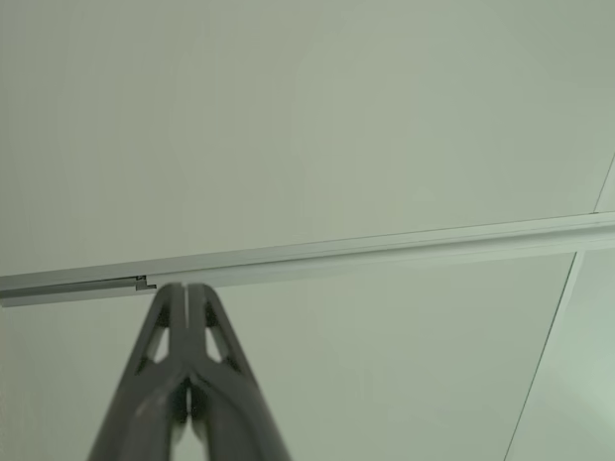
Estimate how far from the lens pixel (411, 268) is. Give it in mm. 907mm.
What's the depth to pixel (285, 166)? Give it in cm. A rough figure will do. 75cm.
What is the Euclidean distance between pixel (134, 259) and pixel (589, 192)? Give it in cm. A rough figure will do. 78cm.
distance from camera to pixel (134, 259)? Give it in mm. 736mm.
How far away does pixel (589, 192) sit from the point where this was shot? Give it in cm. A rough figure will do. 94cm.
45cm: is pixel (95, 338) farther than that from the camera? Yes.
